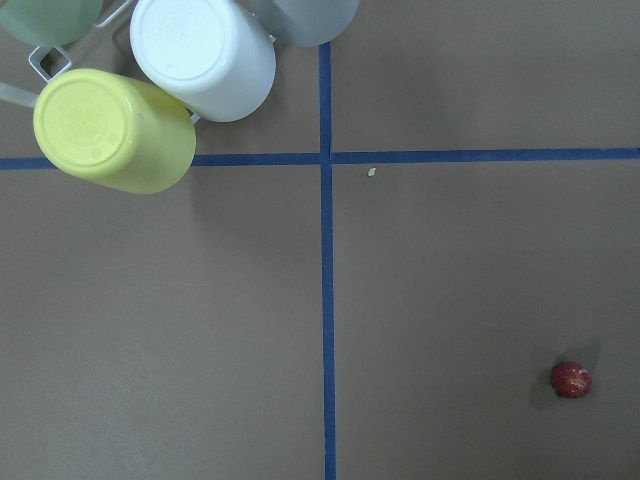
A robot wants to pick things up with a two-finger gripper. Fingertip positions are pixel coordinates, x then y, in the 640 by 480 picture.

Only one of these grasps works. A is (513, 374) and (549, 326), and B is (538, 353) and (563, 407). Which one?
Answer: B

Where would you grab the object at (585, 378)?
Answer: [[543, 397], [582, 351]]

